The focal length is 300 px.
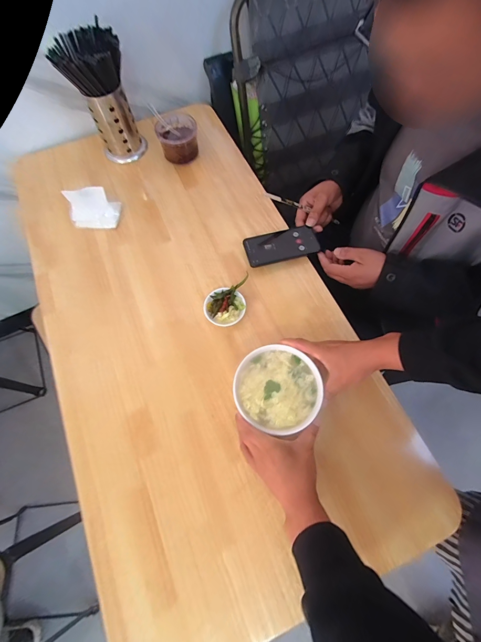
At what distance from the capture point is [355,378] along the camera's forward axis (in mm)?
472

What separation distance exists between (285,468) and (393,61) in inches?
21.07

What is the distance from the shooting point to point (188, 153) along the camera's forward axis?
0.799 meters

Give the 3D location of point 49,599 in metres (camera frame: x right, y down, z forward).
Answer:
(-0.712, 1.040, 1.107)

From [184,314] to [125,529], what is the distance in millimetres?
396

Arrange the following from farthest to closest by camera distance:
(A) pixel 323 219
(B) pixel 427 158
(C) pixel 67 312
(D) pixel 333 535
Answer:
(A) pixel 323 219, (C) pixel 67 312, (B) pixel 427 158, (D) pixel 333 535

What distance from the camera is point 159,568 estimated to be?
474 mm

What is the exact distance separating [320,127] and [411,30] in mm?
809

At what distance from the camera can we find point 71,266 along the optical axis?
69.6 centimetres

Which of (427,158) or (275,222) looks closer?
(427,158)

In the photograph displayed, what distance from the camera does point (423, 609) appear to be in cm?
106.7

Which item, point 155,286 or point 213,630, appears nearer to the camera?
point 213,630

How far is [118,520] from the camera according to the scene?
0.498 metres

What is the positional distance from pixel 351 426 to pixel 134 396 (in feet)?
1.346

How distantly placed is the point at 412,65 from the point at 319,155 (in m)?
0.806

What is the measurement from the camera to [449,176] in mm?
456

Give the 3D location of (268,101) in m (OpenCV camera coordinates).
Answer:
(0.086, -0.671, 0.907)

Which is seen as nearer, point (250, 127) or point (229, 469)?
point (229, 469)

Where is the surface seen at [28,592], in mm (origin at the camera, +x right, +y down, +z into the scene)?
(-775, 992, 1085)

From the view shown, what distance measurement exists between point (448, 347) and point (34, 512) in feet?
5.183

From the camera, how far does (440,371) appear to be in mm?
403

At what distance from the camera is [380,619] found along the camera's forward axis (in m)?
0.282

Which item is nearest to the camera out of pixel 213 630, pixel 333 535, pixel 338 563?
pixel 338 563
